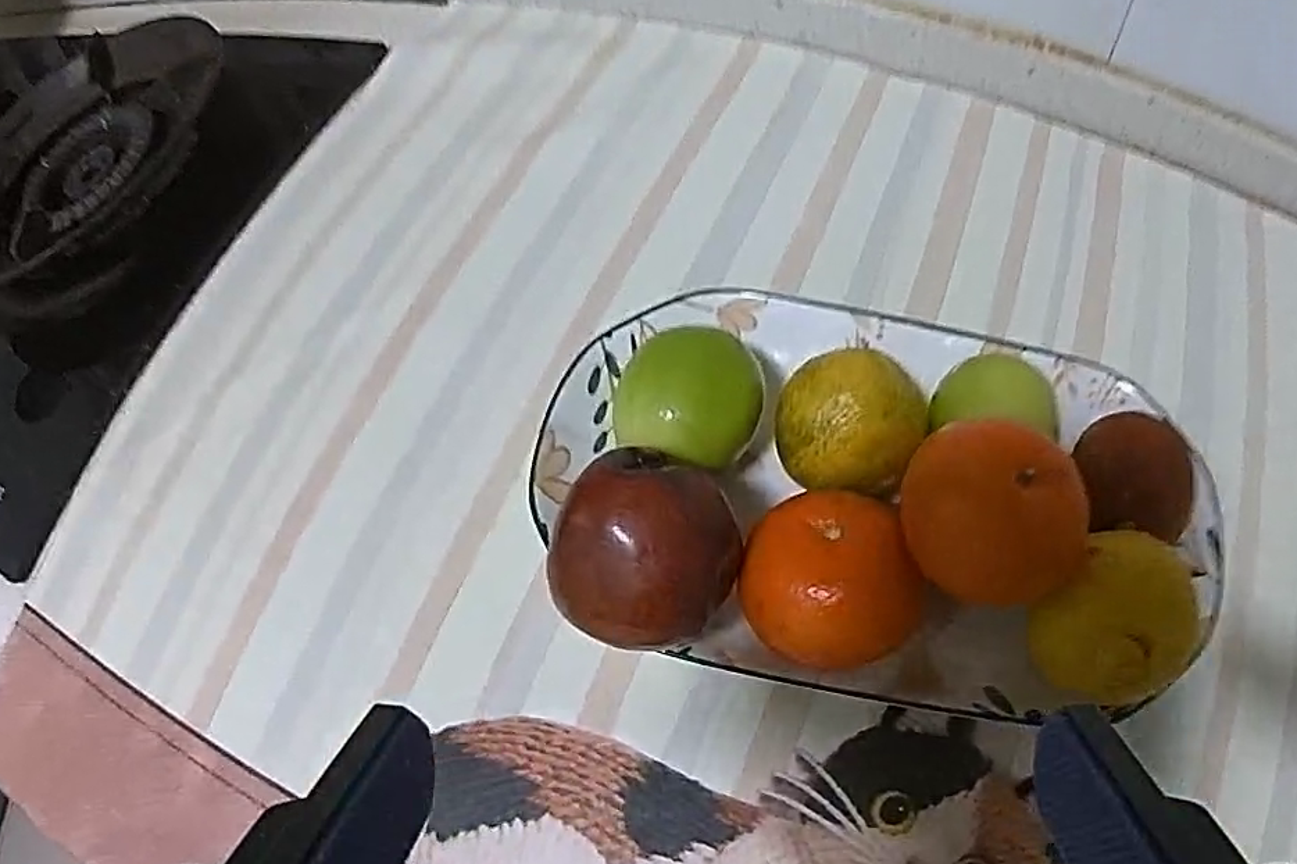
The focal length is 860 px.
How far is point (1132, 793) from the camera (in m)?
0.087
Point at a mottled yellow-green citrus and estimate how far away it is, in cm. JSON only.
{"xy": [850, 422], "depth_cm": 29.5}
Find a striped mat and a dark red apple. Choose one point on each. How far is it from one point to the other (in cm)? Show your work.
Striped mat: pixel (475, 256), depth ≈ 40.3 cm
Dark red apple: pixel (645, 547), depth ≈ 25.3 cm
Difference across the image ≈ 16.6 cm
Depth difference = 40.3 − 25.3 = 15.0 cm
Total distance = √(difference across the image² + depth difference²) = √(16.6² + 15.0²) = 22.4 cm
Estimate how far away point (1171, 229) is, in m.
0.414
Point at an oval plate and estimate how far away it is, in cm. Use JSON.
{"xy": [572, 395], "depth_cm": 33.8}
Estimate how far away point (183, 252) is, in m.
0.408
